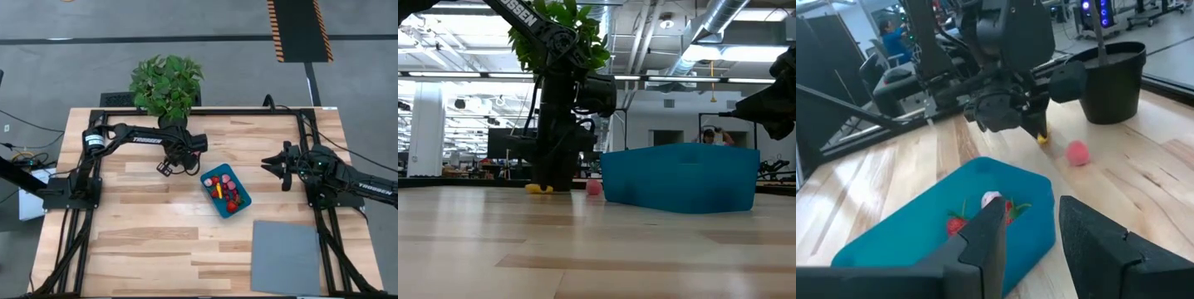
Question: Need to know: does aligning with the tub at [941, 230] require a leftward move of the jaws? Return a boolean.
Answer: True

Question: How far into the scene is the tub at [941, 230], counting from the camera? In centimetres, please.
Answer: Estimated at 32.0 cm.

Question: In the image seen by the wrist camera, must the arm shift upward or downward to aim at the tub at [941, 230]?
Answer: Shift down, then it points at the tub at [941, 230].

